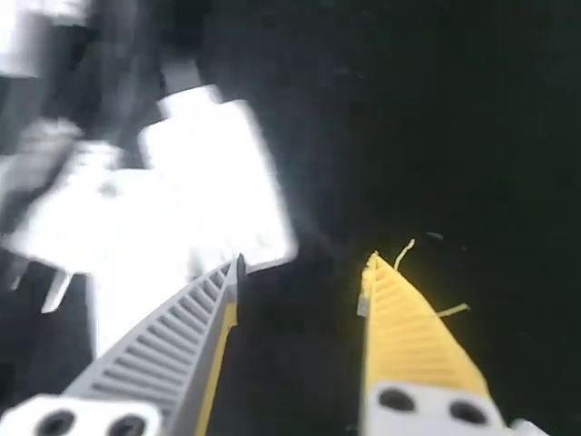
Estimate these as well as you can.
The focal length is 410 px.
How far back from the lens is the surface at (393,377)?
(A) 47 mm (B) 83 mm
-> (B)
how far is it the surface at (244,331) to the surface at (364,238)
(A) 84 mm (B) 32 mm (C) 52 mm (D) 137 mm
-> (C)
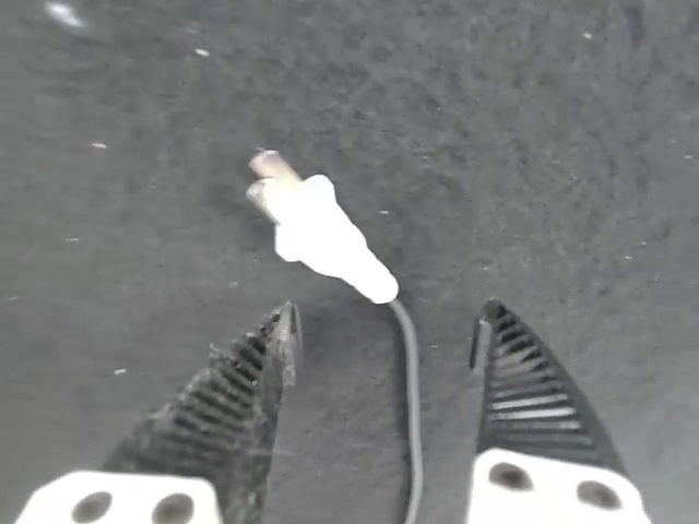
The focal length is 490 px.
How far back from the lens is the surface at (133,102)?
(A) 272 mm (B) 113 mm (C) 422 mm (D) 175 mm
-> (B)
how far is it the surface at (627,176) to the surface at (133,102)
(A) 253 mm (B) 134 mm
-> (B)
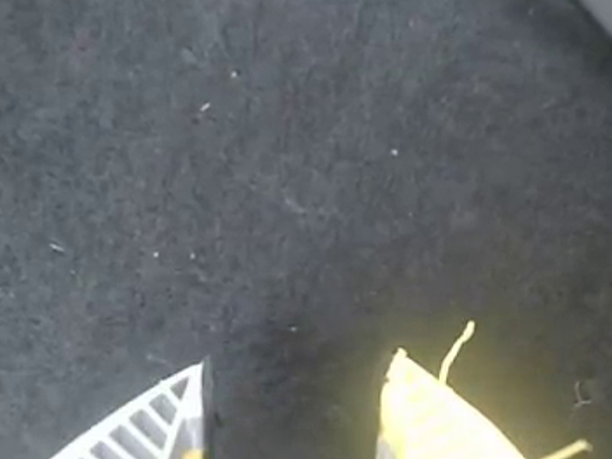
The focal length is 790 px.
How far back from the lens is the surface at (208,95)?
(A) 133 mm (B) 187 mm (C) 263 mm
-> (A)
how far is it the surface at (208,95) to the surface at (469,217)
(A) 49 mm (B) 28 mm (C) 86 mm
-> (A)
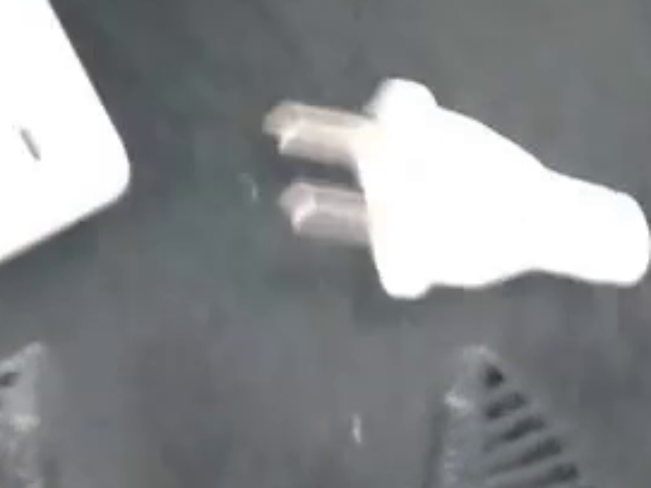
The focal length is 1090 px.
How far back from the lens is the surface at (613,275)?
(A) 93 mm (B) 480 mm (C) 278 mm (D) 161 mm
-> (D)
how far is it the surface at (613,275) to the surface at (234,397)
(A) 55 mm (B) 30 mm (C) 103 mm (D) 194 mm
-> (A)
